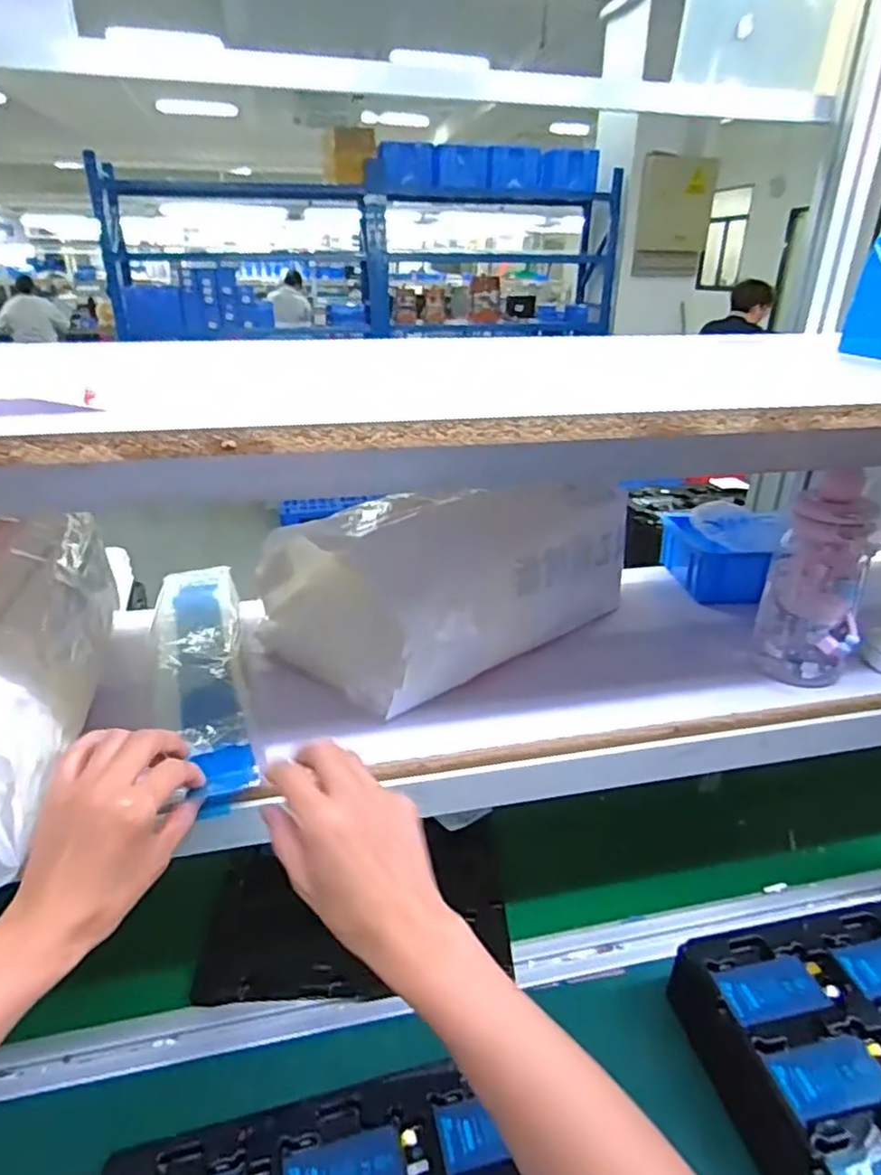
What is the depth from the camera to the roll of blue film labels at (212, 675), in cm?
60.9
